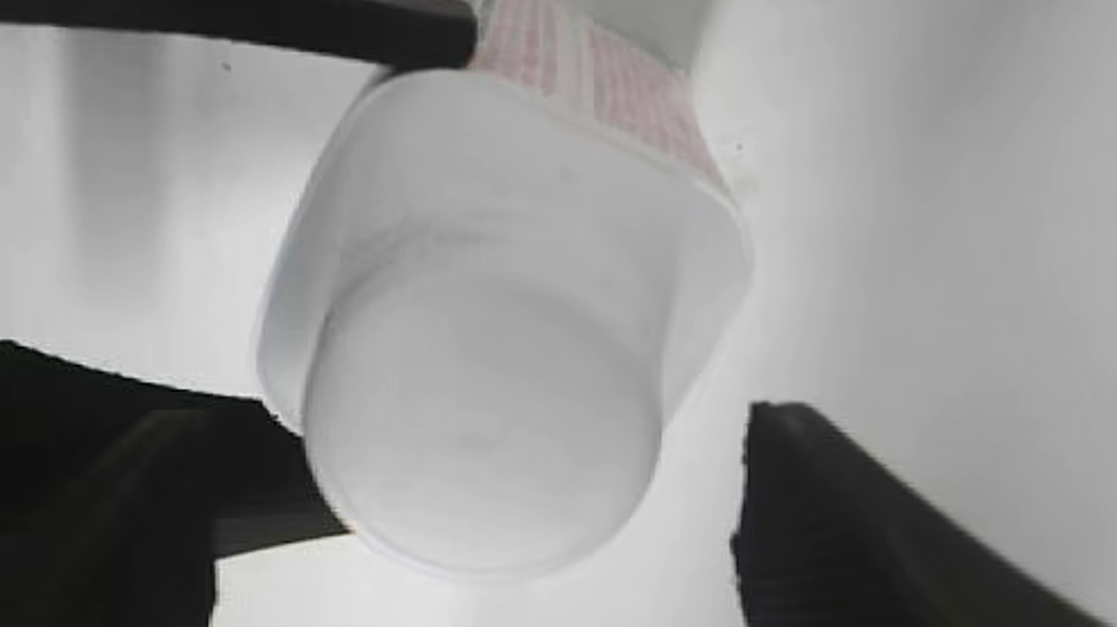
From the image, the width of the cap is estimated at 1.5 inches.
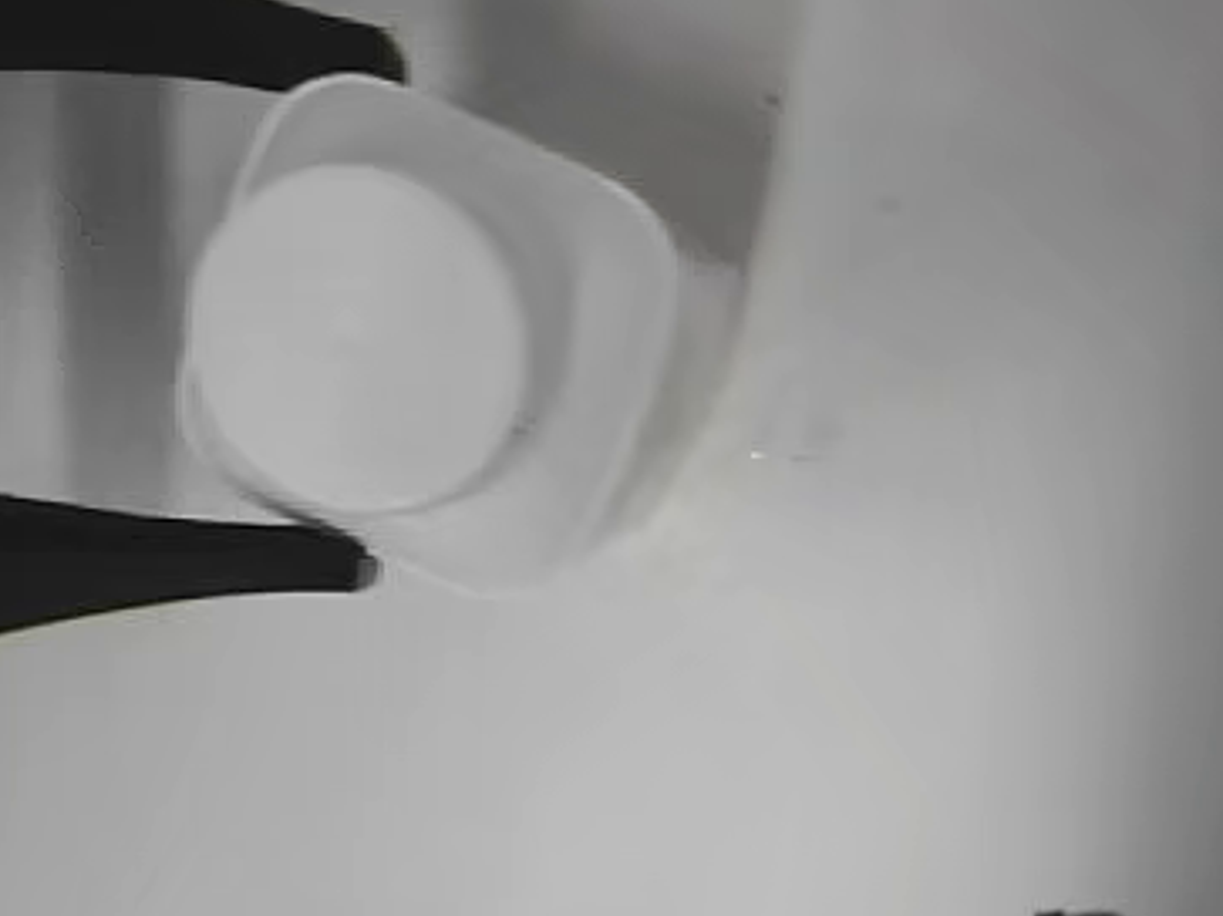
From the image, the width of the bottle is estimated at 2.2 inches.
